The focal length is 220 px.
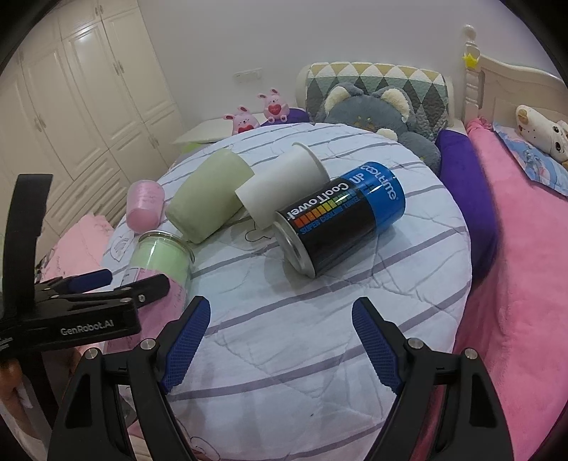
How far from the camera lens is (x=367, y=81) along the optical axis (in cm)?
70.1

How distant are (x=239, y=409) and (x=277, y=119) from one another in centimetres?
98.1

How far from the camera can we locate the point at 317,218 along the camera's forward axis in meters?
0.157

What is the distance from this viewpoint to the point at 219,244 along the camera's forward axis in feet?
0.810

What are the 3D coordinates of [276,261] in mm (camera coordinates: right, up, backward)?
(-3, -18, -213)

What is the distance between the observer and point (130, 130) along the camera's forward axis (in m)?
1.361

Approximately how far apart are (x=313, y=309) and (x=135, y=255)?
172mm

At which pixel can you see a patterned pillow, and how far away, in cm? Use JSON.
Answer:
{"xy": [376, 93], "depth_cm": 65.4}

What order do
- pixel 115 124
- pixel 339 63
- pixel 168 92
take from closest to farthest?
1. pixel 339 63
2. pixel 115 124
3. pixel 168 92

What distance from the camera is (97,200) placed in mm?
1315

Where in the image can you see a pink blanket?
(514, 284)

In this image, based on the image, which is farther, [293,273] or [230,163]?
[230,163]

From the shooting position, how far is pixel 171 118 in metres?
1.632

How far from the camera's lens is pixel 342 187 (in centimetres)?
16.8

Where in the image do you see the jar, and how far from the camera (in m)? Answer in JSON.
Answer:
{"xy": [163, 258], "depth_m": 0.181}

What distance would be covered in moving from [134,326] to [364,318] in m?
0.125

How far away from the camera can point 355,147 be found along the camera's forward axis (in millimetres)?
317

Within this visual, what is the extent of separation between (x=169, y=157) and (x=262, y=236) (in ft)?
6.638

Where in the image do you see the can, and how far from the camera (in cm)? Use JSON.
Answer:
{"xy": [340, 219], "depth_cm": 15.9}

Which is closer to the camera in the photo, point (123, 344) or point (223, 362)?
point (123, 344)

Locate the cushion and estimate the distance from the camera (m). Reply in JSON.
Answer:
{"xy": [284, 354], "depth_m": 0.151}

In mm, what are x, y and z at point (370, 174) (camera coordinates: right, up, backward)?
(78, 59, -171)
